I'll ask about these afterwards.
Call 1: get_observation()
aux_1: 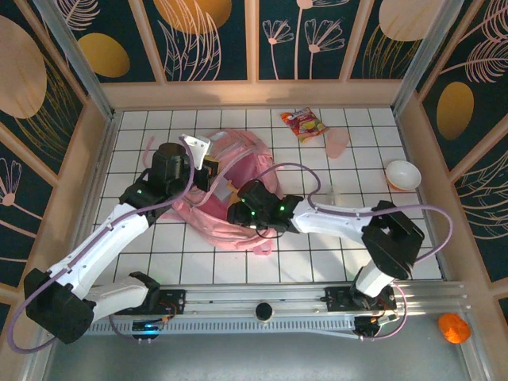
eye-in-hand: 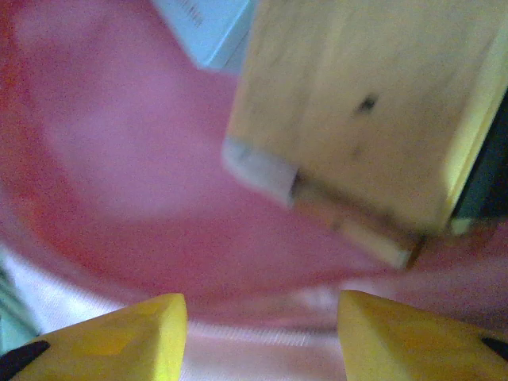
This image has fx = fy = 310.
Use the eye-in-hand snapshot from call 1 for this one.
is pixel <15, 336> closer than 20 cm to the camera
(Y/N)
N

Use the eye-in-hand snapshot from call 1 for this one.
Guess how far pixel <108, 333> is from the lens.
7.1 cm

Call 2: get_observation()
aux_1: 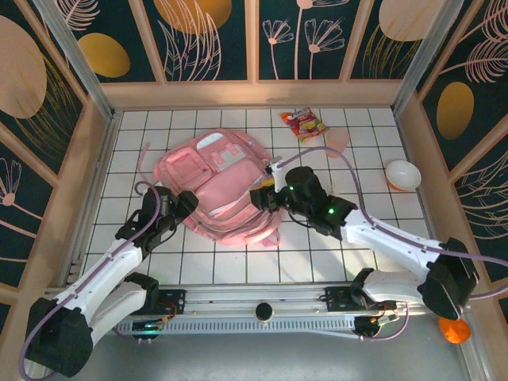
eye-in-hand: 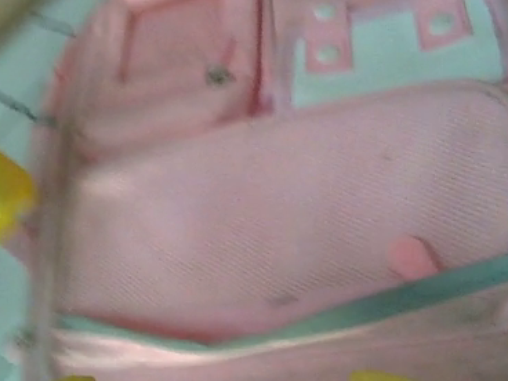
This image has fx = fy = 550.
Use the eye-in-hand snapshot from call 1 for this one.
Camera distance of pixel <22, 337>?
45.6 cm

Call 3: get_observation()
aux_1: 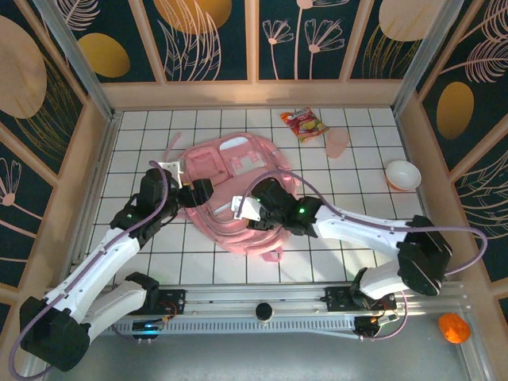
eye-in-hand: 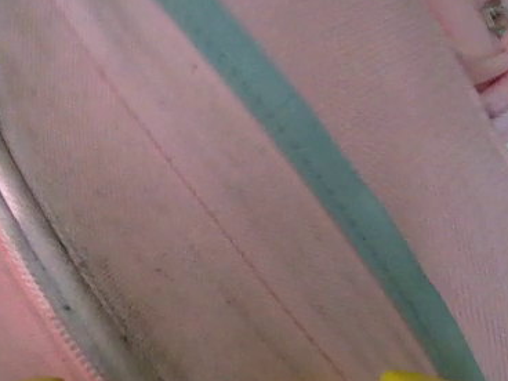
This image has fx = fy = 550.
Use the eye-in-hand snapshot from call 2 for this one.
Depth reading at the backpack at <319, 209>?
23.6 cm

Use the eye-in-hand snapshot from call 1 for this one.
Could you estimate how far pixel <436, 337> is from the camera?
6.7 cm

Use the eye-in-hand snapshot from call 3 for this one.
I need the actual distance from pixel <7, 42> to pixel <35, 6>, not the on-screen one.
1.1 cm

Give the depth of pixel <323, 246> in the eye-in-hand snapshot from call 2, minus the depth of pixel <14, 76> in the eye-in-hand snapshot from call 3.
11.5 cm

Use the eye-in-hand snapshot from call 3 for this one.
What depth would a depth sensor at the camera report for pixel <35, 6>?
11.7 cm

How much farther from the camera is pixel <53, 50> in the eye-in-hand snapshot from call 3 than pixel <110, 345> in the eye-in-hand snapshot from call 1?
4.6 cm

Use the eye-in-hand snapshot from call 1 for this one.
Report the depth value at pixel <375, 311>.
7.5 cm

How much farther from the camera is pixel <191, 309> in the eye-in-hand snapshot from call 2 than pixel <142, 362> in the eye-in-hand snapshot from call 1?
16.8 cm

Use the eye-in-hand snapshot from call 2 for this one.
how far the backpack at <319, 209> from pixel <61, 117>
18.3 cm

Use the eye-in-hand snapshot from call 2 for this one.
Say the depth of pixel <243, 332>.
21.7 cm

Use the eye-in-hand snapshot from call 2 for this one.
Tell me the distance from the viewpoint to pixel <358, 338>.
19.7 cm

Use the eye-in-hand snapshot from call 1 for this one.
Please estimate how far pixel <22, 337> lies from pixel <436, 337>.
57.3 cm

